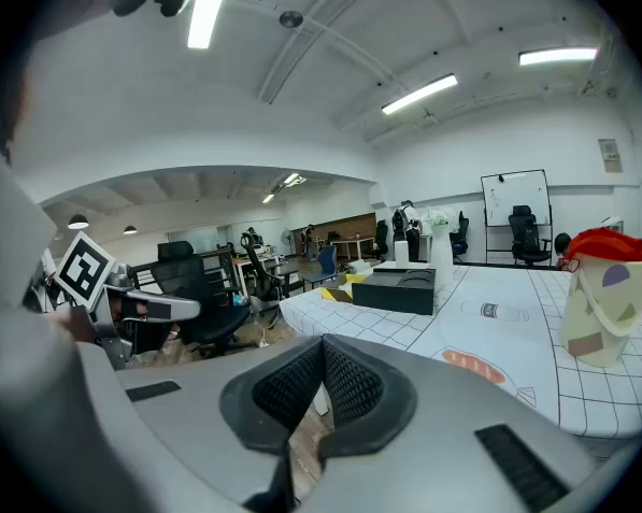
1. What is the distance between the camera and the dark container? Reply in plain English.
The dark container is at a depth of 0.44 m.
